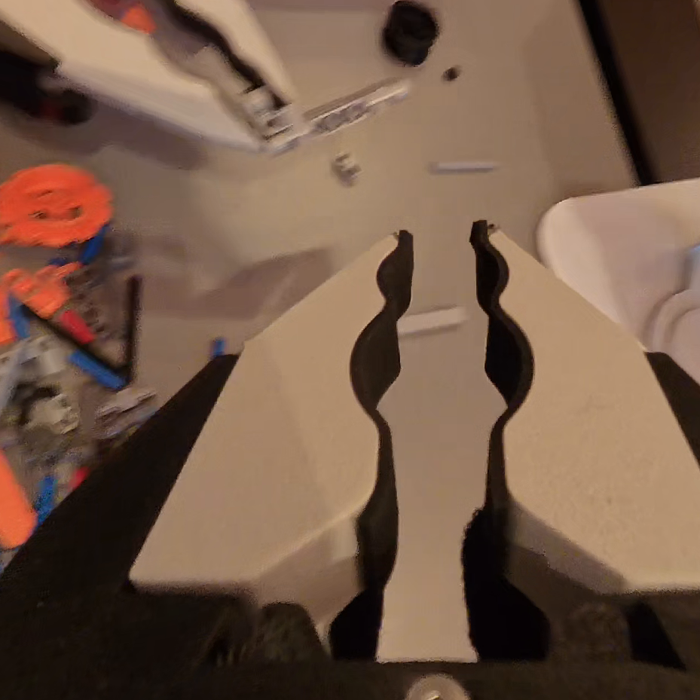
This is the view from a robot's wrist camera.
From this vantage point, how far off is pixel (503, 304)? I need it in cm. Roughly 10.3 cm.
Along the viewing direction, how far away is pixel (59, 603)? I need it in cm. Roughly 6.9 cm.
How far is pixel (631, 255) from pixel (120, 150)? I need it in cm. Roughly 28.1 cm.
depth check: pixel (401, 619) vs pixel (232, 542), which is farther Pixel (401, 619).
